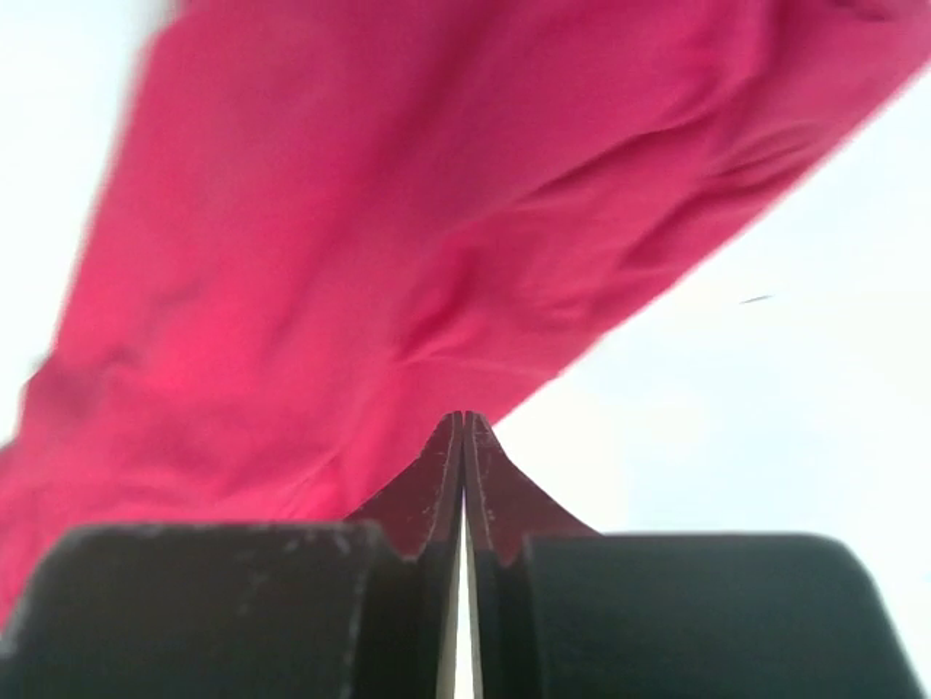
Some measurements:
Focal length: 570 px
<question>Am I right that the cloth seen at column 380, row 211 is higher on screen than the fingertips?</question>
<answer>Yes.</answer>
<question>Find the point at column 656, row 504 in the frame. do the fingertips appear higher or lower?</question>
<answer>In the frame, the fingertips appear higher than the point at column 656, row 504.</answer>
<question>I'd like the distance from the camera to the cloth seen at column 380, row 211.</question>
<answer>About 201 mm.</answer>
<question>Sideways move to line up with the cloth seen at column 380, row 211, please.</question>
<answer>Just about 29 mm to the left.</answer>
